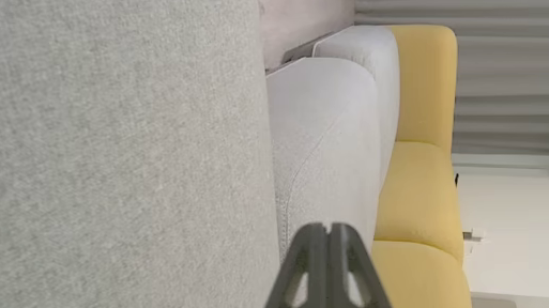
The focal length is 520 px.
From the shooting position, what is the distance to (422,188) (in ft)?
6.92

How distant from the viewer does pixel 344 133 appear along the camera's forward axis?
97.2 cm

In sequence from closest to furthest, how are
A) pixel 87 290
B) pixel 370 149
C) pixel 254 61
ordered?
pixel 87 290 < pixel 254 61 < pixel 370 149

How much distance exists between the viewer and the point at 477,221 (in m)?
2.51

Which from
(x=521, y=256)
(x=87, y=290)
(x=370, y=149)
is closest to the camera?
(x=87, y=290)

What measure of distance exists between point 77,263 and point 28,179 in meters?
0.04

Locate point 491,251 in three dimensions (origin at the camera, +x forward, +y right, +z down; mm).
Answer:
(2218, 965, 432)

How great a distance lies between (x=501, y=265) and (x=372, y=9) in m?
2.04

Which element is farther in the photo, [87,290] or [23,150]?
[87,290]

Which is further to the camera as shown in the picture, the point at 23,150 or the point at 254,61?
the point at 254,61

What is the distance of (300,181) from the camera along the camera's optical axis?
2.226ft

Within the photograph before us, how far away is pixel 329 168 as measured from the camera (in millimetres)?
814

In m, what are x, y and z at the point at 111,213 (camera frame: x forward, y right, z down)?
(0.197, -0.059, 0.022)

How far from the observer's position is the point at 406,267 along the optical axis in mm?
1542

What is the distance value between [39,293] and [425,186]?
2.09 meters

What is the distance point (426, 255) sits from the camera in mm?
1626

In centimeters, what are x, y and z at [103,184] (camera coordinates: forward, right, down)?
(19.2, -6.0, 1.1)

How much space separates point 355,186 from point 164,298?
82.7 centimetres

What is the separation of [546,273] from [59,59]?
2.24 metres

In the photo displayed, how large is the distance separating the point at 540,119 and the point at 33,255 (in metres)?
3.78

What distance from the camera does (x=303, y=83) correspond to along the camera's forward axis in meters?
1.12

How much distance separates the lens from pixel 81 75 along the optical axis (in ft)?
0.60
